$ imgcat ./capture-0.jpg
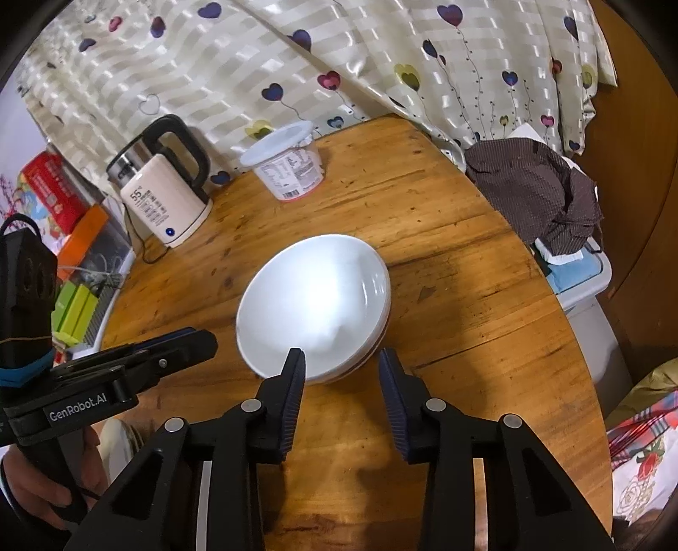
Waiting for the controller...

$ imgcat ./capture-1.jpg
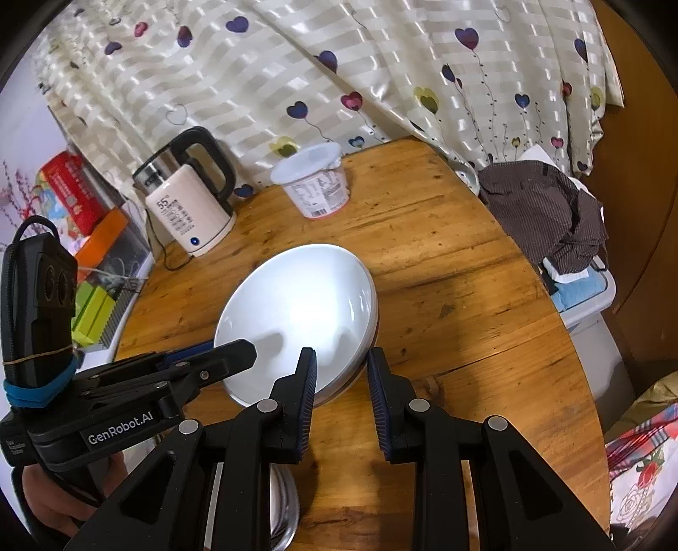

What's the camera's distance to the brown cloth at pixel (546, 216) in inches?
~16.6 inches
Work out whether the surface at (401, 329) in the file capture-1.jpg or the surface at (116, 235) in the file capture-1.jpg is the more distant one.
the surface at (116, 235) in the file capture-1.jpg
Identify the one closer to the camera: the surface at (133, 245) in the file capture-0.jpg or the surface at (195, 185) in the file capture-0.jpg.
the surface at (195, 185) in the file capture-0.jpg
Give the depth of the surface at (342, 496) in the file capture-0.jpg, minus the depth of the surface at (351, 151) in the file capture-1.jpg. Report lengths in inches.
-17.2 inches
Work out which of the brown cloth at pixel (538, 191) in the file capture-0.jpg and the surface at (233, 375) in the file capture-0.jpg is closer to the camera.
the surface at (233, 375) in the file capture-0.jpg
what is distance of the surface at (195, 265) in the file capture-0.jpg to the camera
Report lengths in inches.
~14.8 inches
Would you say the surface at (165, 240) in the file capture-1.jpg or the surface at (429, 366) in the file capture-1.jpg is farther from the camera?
the surface at (165, 240) in the file capture-1.jpg
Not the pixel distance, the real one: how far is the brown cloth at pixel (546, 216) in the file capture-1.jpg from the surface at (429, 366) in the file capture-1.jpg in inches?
~19.4 inches
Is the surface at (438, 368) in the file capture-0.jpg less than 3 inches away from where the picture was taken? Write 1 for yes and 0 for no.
0
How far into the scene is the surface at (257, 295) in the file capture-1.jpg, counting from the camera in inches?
~7.3 inches
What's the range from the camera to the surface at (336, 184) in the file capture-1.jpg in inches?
~14.2 inches
